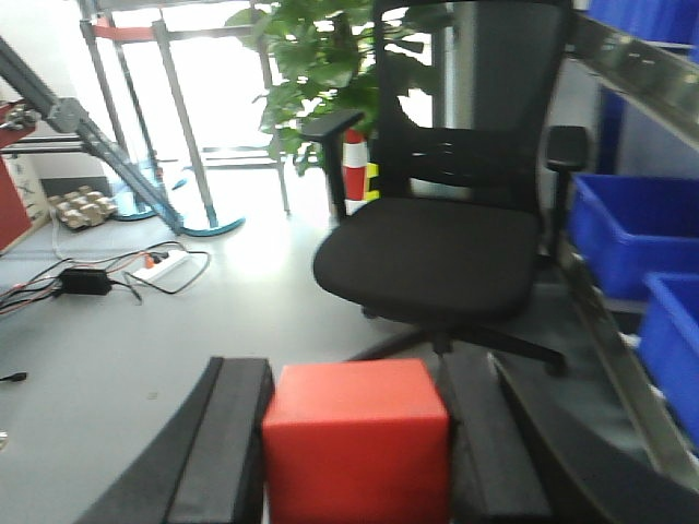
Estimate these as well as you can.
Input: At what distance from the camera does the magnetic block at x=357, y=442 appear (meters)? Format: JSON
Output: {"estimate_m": 0.09}
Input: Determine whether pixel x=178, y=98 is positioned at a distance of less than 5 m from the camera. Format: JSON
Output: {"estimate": true}
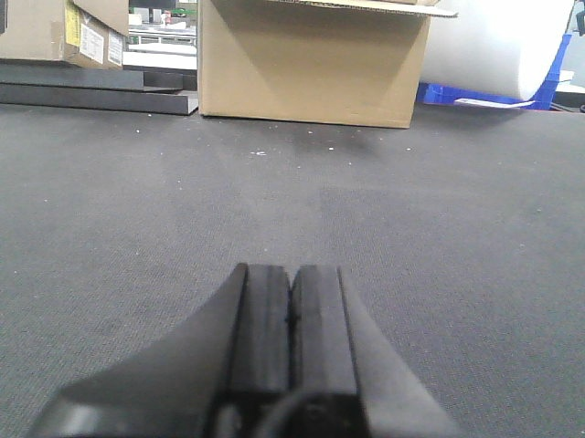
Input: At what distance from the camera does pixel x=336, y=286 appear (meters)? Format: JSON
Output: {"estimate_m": 0.10}
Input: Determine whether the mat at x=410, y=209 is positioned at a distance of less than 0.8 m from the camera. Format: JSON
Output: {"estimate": true}
